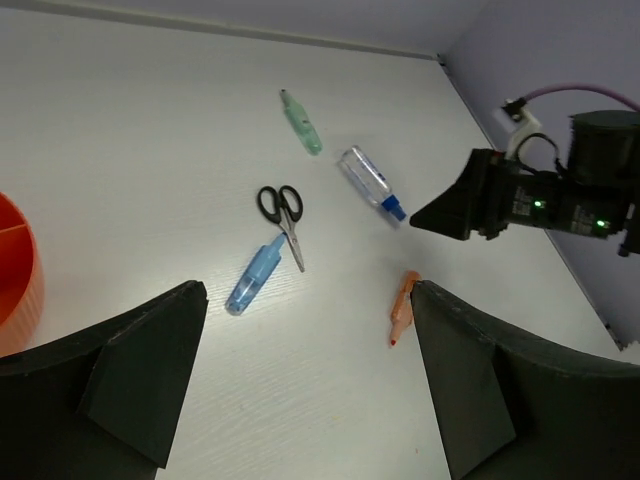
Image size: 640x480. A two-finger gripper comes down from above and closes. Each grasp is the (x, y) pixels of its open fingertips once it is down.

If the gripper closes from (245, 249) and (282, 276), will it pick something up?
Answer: Yes

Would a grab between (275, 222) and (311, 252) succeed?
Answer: No

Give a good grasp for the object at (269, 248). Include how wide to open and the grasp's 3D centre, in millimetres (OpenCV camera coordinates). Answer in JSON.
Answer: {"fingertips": [[241, 257], [277, 282]], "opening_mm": 48, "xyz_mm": [-70, 27, 434]}

